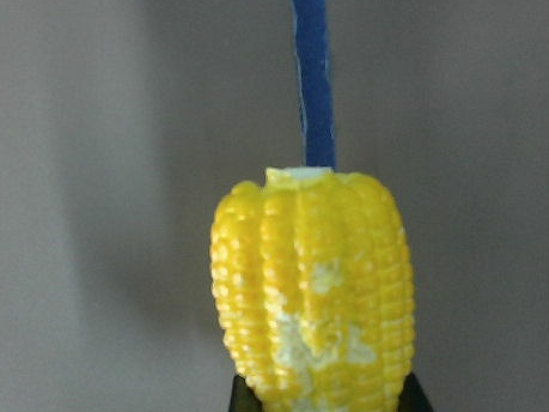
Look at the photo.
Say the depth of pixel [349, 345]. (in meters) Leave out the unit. 0.130
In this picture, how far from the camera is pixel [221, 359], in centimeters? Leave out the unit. 17.5
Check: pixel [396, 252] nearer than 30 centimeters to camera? Yes.
